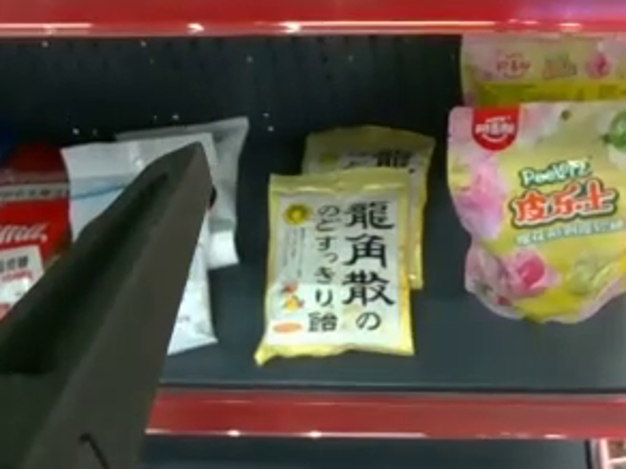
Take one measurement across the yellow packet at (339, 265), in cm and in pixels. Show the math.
Physical size ≈ 12.1 cm
Edges: (268, 267), (403, 264)
Size in pixels = √((403 − 268)² + (267 − 264)²) = 135 px
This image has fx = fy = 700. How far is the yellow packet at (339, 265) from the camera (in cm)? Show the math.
Depth = focal length × physical size ÷ size in pixels = 700 × 12.1 ÷ 135 = 62.7 cm
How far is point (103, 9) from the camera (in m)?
0.265
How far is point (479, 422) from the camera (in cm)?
58.4
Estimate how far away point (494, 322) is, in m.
0.619
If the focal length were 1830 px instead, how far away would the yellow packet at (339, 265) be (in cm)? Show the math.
Depth = focal length × physical size ÷ size in pixels = 1830 × 12.1 ÷ 135 = 164.0 cm
